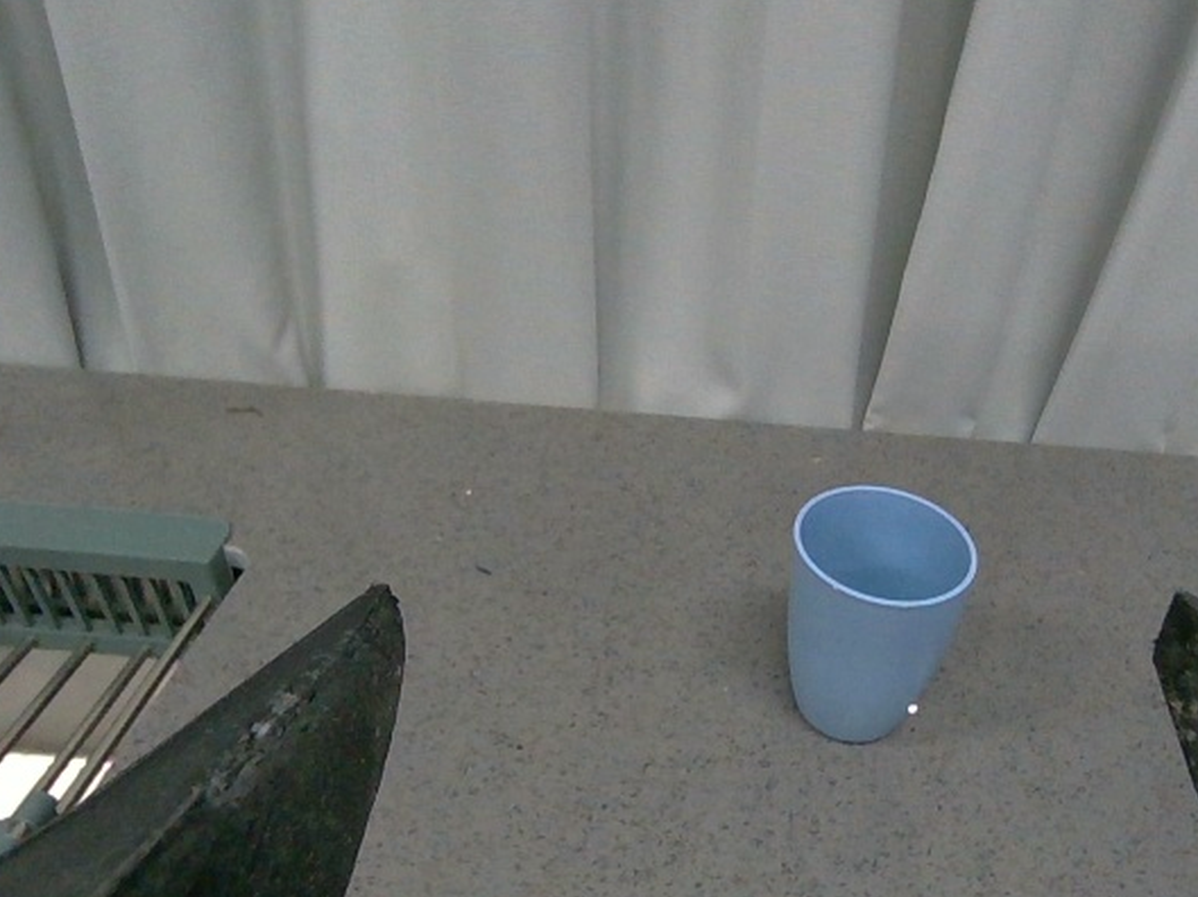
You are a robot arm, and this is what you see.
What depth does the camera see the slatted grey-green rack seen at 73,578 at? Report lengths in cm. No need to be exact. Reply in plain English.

Looking through the camera, the slatted grey-green rack seen at 73,578 is about 49 cm away.

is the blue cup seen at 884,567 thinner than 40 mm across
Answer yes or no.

No

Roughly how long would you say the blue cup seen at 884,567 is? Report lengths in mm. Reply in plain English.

Along its longest axis, the blue cup seen at 884,567 measures 115 mm.

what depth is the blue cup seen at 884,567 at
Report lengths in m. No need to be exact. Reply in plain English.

Seen from the camera, the blue cup seen at 884,567 lies at a depth of 0.44 m.

